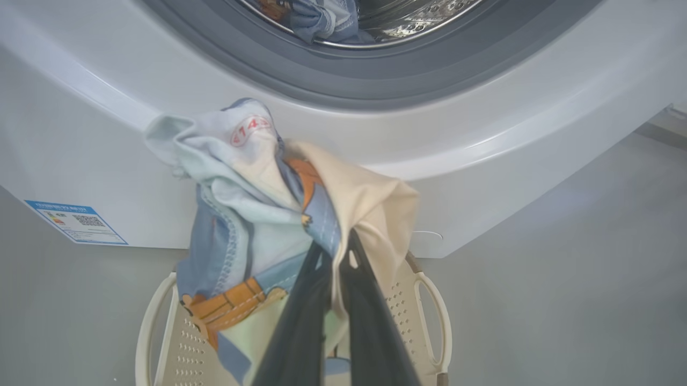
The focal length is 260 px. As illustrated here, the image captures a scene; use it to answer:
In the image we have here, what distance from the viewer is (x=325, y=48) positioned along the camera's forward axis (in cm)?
23.1

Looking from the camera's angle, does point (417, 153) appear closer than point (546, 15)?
No

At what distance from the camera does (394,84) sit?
219 mm

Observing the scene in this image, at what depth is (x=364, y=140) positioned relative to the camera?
239 millimetres

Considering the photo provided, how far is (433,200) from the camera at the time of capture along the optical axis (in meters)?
0.307

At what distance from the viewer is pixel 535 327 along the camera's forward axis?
1.526 feet

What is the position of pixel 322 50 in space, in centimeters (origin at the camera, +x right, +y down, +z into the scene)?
(-1.7, -11.8, 22.8)

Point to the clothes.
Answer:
[252,209]

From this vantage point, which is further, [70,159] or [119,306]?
[119,306]

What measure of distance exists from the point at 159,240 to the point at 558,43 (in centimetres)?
45.2

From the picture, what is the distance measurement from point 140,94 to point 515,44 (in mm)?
282

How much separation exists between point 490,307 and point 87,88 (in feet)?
1.956

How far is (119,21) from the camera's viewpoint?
0.156m

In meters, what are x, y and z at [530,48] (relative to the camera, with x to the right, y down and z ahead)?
(0.137, -0.100, 0.184)

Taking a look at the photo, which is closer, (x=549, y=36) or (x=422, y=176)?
(x=549, y=36)

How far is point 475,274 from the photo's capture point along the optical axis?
48.7 cm

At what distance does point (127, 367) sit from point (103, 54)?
34.7 cm

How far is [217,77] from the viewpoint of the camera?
0.625ft

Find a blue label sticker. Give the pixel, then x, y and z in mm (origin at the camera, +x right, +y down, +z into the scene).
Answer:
[75, 222], at (-293, 41, 277)
